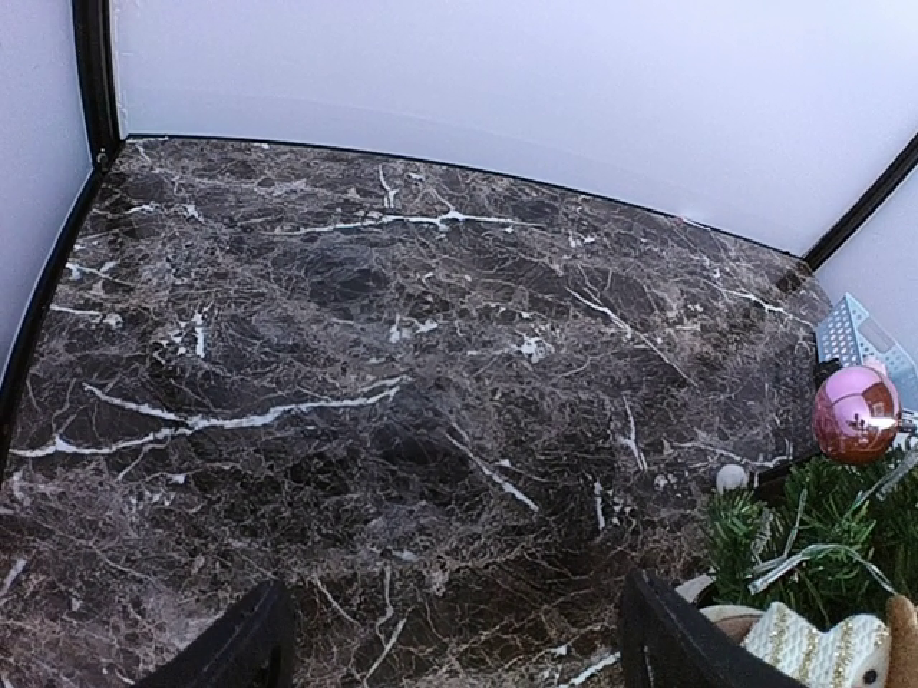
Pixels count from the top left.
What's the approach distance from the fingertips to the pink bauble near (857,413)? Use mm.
77
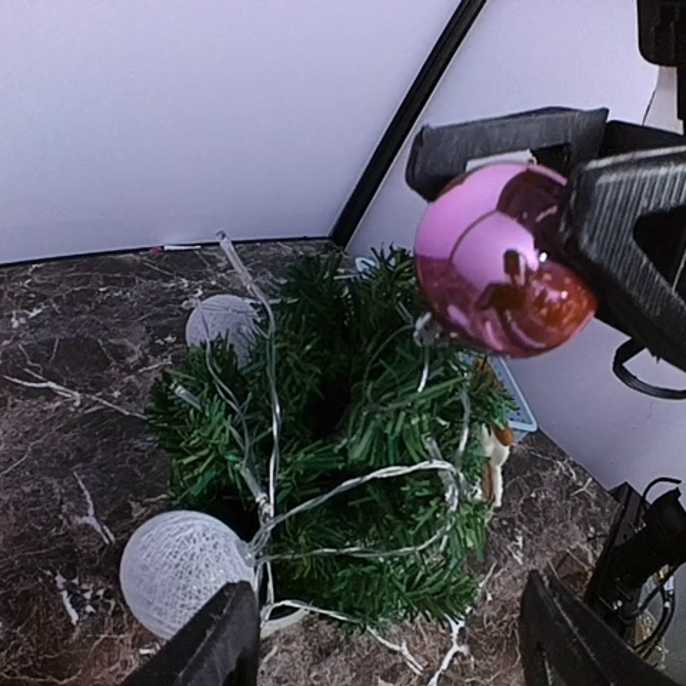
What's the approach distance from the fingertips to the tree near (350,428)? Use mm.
84
